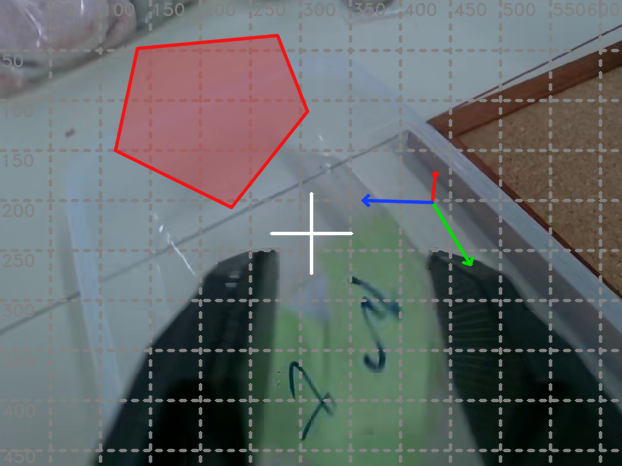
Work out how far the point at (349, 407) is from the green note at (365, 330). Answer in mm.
33 millimeters or so.
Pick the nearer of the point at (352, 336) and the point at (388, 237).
the point at (352, 336)
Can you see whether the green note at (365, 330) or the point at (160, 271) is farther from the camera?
The point at (160, 271) sits farther back.
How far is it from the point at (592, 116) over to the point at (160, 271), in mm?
approx 262 millimeters
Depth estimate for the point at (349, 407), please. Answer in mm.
Close to 148 millimeters.
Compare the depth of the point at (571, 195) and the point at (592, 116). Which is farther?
The point at (592, 116) is further away.
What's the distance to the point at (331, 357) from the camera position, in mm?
The camera is 161 millimeters from the point at (331, 357).
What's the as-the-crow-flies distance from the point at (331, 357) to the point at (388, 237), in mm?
Straight line: 69 millimeters.
